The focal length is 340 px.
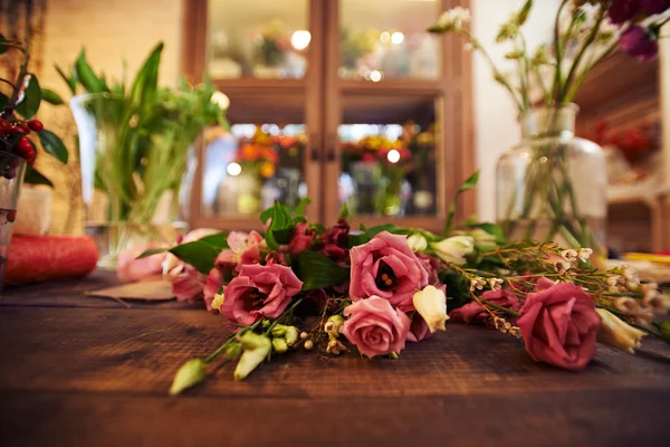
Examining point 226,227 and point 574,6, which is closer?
point 574,6

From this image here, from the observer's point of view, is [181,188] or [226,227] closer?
[181,188]

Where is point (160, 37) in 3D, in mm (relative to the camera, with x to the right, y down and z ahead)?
(-796, -847, 1544)

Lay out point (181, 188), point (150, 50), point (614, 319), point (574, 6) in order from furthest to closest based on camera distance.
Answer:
point (150, 50) → point (181, 188) → point (574, 6) → point (614, 319)

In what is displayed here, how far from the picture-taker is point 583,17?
0.54m

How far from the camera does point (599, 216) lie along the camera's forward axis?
2.06 ft

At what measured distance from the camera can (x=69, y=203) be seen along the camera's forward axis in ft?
4.49

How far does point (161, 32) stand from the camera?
154 cm

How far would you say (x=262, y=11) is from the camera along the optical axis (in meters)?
1.68

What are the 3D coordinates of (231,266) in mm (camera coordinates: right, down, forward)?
(-113, 47, 370)

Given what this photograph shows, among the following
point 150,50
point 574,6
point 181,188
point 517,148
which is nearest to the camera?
point 574,6

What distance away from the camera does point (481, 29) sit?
160cm

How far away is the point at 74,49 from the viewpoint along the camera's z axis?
154 cm

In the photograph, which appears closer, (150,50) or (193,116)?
(193,116)

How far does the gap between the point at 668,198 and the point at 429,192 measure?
850 millimetres

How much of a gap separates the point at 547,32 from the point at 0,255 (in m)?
2.04

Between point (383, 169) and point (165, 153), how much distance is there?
1077mm

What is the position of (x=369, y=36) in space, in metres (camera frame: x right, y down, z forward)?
(0.17, -0.91, 1.64)

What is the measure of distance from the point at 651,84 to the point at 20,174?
226 cm

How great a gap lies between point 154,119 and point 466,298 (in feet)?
2.36

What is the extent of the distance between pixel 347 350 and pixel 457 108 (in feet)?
5.15

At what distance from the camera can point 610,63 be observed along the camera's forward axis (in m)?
1.41

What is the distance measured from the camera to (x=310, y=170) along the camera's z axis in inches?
60.4
